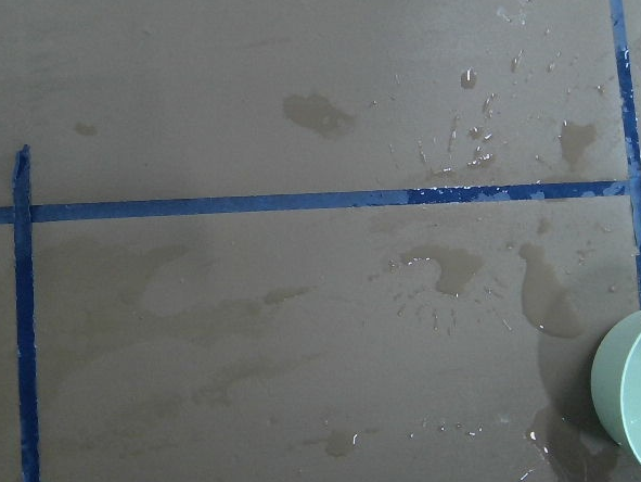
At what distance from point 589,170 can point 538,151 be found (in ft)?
0.126

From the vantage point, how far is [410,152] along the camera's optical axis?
32.8 cm

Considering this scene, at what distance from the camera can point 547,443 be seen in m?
0.327

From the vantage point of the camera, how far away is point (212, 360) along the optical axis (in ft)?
1.003

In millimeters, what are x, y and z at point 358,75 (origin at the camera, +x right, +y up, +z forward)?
(25, 107, 326)

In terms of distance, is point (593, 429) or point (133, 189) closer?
point (133, 189)

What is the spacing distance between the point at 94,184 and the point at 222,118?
0.087 metres

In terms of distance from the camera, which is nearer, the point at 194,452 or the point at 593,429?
the point at 194,452

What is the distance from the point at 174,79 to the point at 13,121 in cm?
9.8

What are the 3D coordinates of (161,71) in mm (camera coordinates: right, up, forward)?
(-98, 105, 312)

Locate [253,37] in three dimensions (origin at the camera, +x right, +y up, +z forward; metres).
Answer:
(-0.043, 0.129, 0.320)

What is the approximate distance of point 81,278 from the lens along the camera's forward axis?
0.300 m

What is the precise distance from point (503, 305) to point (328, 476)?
15.5 centimetres

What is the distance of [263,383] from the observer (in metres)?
0.309

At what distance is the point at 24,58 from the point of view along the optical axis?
0.303 metres

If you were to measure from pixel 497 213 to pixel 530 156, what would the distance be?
0.148ft

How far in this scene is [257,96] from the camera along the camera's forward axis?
318 mm

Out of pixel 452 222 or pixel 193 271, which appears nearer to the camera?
pixel 193 271

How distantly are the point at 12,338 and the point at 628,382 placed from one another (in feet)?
1.263

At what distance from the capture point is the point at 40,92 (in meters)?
0.303

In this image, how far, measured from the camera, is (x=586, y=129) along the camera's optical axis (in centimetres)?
34.3
